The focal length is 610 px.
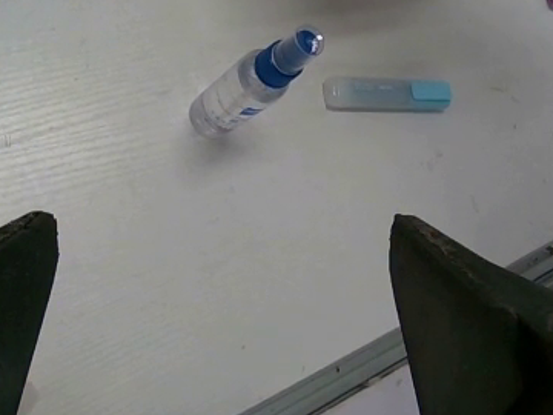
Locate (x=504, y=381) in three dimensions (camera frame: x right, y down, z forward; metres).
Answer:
(0.031, 0.024, 0.086)

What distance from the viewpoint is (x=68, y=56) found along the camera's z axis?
0.366 m

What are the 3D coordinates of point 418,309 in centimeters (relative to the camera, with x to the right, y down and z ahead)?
(2.9, 2.1, 12.7)

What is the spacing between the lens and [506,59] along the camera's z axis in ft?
1.843

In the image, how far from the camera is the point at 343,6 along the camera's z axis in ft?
1.569

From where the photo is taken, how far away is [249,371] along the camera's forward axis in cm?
39.4

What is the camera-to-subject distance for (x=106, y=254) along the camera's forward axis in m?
0.360

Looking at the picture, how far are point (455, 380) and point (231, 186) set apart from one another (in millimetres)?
310

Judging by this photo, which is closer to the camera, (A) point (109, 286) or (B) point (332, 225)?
(A) point (109, 286)

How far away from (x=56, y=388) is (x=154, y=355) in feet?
0.192

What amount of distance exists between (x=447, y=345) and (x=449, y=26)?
0.478m

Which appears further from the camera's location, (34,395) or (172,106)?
(172,106)

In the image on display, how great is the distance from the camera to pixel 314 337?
1.378ft

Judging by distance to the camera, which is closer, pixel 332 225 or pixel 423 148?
pixel 332 225

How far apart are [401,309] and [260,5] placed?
13.74 inches

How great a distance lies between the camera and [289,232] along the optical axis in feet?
1.388

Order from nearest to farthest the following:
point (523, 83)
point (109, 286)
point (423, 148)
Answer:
1. point (109, 286)
2. point (423, 148)
3. point (523, 83)

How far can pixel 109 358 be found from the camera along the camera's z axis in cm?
35.3

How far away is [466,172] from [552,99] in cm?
14.8

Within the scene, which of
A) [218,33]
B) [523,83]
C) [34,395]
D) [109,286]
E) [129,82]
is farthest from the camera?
[523,83]

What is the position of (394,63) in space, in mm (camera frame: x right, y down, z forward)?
(96, -118, 494)

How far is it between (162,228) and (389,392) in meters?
0.198

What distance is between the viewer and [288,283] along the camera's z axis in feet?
1.366
